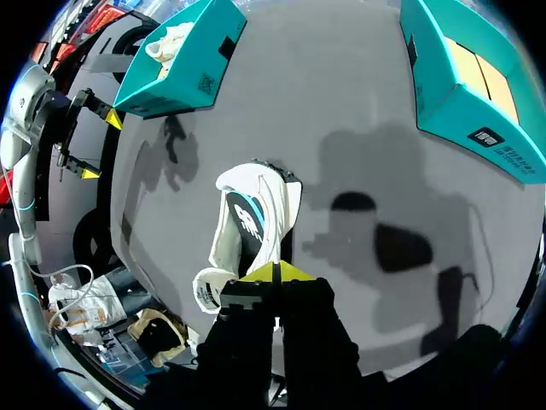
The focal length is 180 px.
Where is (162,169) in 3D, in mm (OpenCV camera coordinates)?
(-305, -72, 411)

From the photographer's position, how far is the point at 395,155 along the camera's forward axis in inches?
8.86

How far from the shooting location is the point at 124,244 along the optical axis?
532 millimetres

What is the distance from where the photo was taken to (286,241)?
290mm

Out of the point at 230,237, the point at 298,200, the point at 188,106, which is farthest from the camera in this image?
the point at 188,106

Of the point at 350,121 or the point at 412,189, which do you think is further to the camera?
the point at 350,121

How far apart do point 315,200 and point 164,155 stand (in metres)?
0.401

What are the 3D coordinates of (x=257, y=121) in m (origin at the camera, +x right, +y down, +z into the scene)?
(-0.035, -0.135, 0.307)

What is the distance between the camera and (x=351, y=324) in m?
0.247

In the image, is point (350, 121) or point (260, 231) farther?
point (350, 121)

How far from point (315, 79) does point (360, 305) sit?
15.72 inches

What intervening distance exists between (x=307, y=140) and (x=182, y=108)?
0.326 meters

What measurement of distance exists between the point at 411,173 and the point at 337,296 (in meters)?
0.231

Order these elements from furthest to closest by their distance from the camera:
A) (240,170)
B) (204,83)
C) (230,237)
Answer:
1. (204,83)
2. (230,237)
3. (240,170)

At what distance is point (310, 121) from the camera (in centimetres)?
27.2

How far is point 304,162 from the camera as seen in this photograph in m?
0.278

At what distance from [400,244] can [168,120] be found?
60.0 cm

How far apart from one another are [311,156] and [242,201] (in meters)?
0.133

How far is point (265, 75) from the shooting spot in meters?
0.300

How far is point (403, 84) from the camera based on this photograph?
8.17 inches

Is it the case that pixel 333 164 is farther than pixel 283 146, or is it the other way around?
pixel 283 146

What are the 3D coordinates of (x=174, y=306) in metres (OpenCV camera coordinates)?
(-0.313, 0.335, 0.414)

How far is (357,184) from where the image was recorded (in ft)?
0.816
